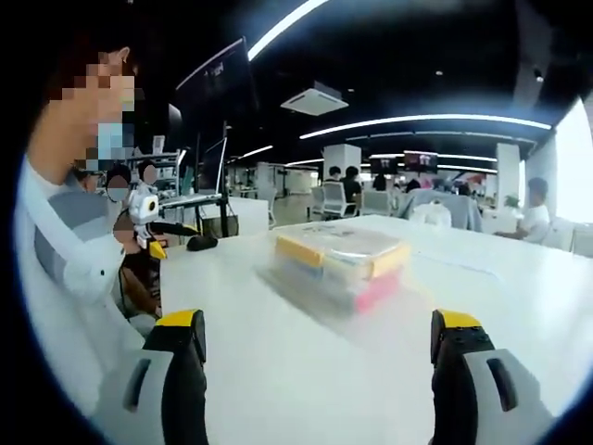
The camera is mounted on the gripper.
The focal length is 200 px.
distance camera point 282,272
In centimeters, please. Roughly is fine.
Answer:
40 cm
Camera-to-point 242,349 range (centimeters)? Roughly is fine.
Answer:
18 cm
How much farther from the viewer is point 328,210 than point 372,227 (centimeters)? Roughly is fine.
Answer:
236 cm
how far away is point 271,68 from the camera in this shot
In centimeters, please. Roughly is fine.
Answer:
218 cm
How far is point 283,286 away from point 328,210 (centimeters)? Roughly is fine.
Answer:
292 cm
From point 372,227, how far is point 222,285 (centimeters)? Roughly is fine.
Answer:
70 cm
